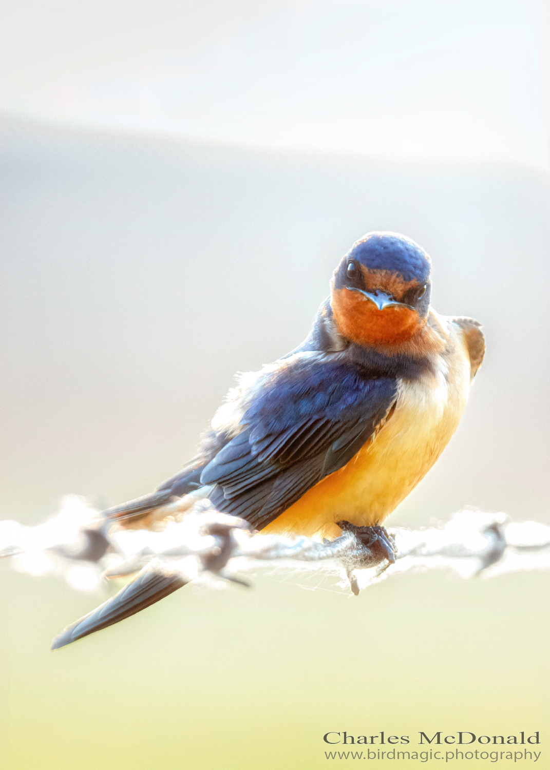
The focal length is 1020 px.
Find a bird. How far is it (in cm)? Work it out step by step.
Position in the image: (326, 419)
Opposite edges: (55, 647), (437, 314)
Size in pixels = √((437 - 55)² + (647 - 314)²) = 507 px
Real size ≈ 11.3 cm
Distance = focal length · real size / size in pixels = 1020 · 11.3 / 507 = 22.7 cm
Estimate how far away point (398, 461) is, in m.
0.224
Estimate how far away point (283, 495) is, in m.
0.226
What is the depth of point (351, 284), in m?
0.221
